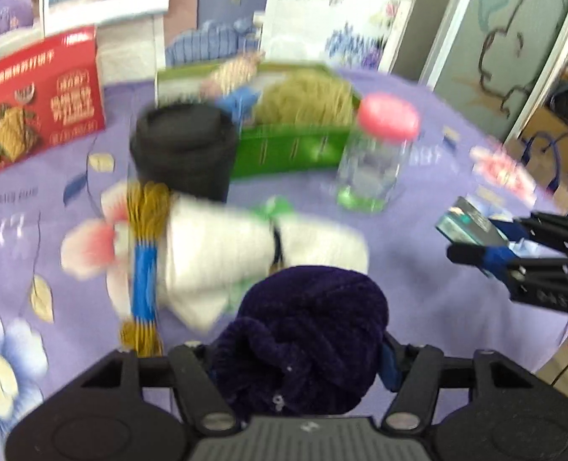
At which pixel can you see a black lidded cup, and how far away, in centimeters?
(184, 150), 20.4 centimeters

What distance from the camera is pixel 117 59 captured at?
1.409 feet

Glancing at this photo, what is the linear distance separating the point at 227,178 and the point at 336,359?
179 mm

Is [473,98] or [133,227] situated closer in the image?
[133,227]

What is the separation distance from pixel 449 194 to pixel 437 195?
2.7 cm

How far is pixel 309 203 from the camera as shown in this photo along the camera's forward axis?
356 mm

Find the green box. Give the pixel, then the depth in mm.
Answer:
[290,150], 352 mm

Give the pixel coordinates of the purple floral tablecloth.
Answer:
(28, 209)

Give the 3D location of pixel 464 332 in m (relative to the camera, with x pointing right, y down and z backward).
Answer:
(0.171, 0.096, -0.253)

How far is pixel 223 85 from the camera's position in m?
0.40

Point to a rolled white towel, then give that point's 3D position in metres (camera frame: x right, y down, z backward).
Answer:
(226, 247), at (-0.038, 0.011, -0.206)

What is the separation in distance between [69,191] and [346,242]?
31.9cm

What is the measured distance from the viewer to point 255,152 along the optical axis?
1.105 feet

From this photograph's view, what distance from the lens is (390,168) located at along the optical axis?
314 millimetres

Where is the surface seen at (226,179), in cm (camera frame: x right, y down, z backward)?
(-4.6, -4.1, -24.7)

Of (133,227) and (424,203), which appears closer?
(133,227)

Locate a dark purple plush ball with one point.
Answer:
[310,327]

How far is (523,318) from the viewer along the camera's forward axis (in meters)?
0.27

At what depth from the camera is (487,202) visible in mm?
420

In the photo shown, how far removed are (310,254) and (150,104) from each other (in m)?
0.39

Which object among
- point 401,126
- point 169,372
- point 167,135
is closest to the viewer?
point 169,372

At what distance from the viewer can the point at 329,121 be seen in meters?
0.35

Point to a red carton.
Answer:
[33, 103]
